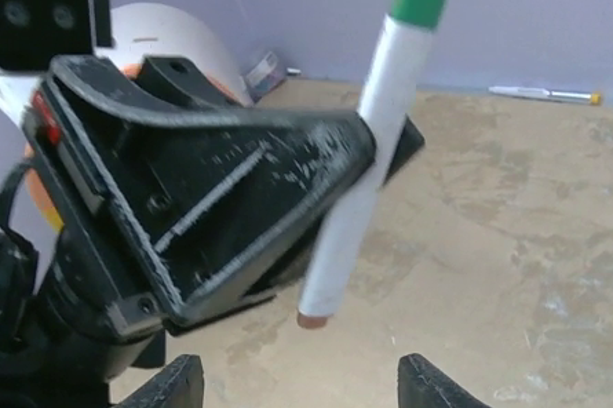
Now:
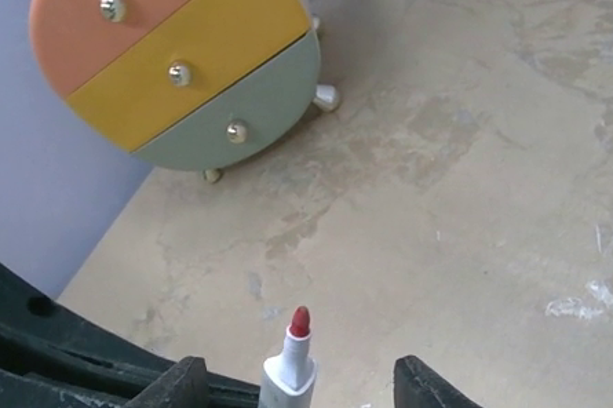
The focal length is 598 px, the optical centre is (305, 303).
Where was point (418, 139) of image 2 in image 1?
[365, 262]
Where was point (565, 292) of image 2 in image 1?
[507, 382]
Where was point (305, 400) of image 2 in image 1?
moved
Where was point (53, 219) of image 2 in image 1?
out of view
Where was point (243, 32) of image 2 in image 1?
hidden
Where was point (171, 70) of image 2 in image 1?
hidden
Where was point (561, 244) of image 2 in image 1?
[498, 345]
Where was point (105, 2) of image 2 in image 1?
hidden
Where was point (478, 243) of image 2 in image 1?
[429, 345]
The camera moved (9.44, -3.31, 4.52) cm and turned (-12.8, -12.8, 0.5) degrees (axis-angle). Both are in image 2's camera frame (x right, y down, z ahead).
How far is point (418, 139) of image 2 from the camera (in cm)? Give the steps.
Same point in image 1: (365, 262)
Lens distortion: small
Corrected for the turn = (365, 262) rotated by (12.8, 12.8, -0.5) degrees = (511, 116)
Disparity in x = 511 - 418 = 93 px
Pixels from centre = 511 - 305 = 206 px
Depth = (focal length × move right - pixels from centre × move ahead) / disparity = (598 × 9.44 - 206 × 4.52) / 93 = (5645.12 - 931.12) / 93 = 4714 / 93 = 50.7 cm
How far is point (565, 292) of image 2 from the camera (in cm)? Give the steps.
Same point in image 1: (507, 382)
Lens distortion: small
Corrected for the turn = (507, 382) rotated by (12.8, 12.8, -0.5) degrees = (670, 246)
Disparity in x = 670 - 565 = 105 px
Pixels from centre = 670 - 305 = 365 px
Depth = (focal length × move right - pixels from centre × move ahead) / disparity = (598 × 9.44 - 365 × 4.52) / 105 = (5645.12 - 1649.8) / 105 = 3995.32 / 105 = 38.1 cm
